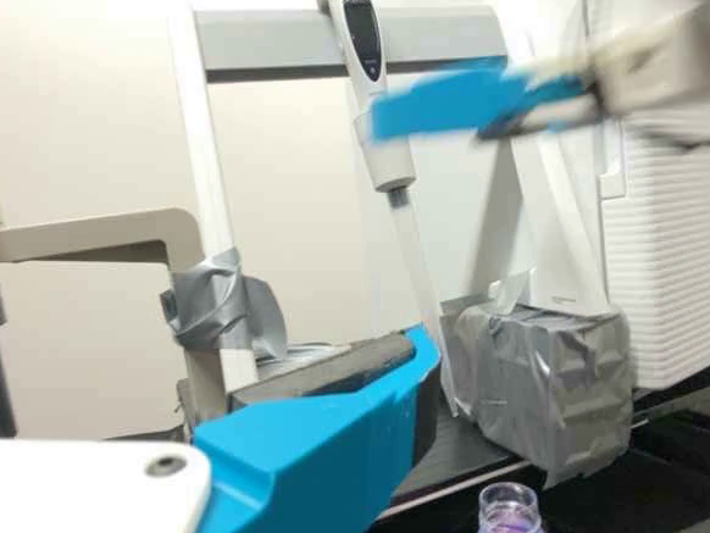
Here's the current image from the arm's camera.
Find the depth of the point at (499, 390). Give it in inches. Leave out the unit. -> 18.3
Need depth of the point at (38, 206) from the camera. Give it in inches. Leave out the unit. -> 37.6
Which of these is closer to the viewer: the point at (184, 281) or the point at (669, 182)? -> point at (184, 281)
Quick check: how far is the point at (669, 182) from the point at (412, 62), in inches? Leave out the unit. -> 9.3
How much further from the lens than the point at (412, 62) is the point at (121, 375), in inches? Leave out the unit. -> 21.8
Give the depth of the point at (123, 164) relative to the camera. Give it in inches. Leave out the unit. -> 39.0
